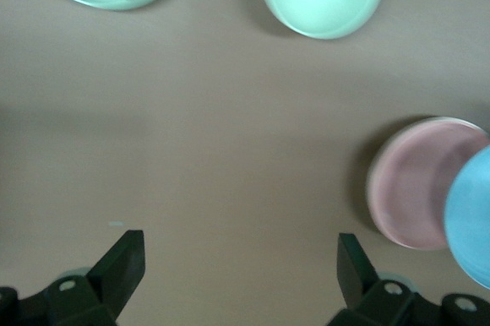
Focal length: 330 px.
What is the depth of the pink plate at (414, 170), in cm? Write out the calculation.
Actual span ≈ 19.1 cm
Opposite edges: (394, 241), (446, 117)
Span in pixels = √((446 - 394)² + (241 - 117)²) = 134 px
Distance from the camera = focal length × actual span / span in pixels = 330 × 19.1 / 134 = 47.0 cm
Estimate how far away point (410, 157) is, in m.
0.463
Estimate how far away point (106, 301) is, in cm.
11.6
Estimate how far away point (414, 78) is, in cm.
45.8
